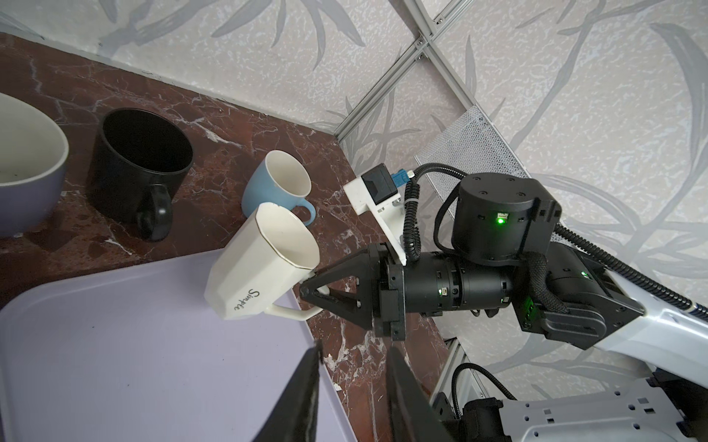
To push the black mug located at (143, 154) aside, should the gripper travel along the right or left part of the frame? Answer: left
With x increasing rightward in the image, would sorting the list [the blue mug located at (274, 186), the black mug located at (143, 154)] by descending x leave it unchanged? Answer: yes
